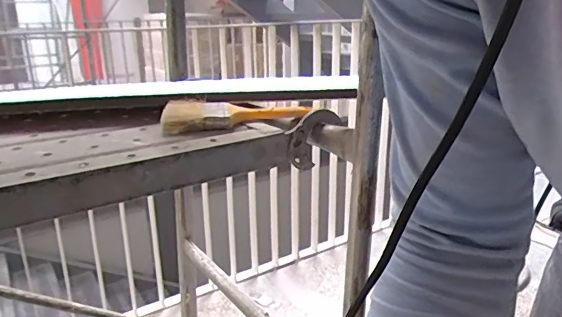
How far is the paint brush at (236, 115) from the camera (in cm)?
63.6
